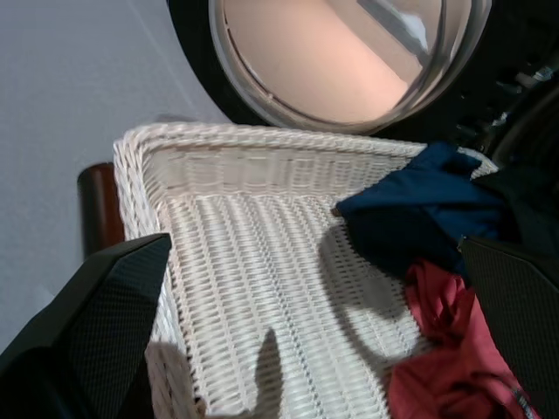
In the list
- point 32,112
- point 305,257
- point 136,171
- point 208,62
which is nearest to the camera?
point 136,171

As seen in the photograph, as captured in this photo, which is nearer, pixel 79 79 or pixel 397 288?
pixel 397 288

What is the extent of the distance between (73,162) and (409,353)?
62.9 centimetres

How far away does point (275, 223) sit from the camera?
314mm

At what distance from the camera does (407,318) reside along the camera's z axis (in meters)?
0.320

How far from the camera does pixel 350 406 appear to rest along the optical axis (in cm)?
25.3

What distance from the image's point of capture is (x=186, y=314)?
9.30 inches

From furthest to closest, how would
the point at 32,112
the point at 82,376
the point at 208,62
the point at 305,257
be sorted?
the point at 32,112 > the point at 208,62 > the point at 305,257 > the point at 82,376

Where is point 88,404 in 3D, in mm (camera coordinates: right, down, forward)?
(-37, 37, 66)

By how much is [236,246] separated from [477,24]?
0.316 meters

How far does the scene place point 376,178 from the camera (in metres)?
0.384

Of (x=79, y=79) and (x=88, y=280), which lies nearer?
(x=88, y=280)

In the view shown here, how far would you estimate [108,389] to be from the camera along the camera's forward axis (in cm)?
7.3

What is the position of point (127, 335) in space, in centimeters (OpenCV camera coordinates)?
(-3.6, 2.9, 8.1)

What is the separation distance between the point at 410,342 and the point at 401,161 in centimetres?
19.1

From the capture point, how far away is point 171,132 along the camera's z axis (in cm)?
24.4

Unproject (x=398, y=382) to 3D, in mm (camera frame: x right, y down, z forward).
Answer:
(96, 134, 270)

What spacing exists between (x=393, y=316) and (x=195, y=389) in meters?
0.187

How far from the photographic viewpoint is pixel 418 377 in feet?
0.903

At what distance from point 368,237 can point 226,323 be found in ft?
0.532

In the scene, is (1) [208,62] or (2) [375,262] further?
(1) [208,62]

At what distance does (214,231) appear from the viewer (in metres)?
0.281

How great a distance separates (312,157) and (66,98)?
0.629 metres
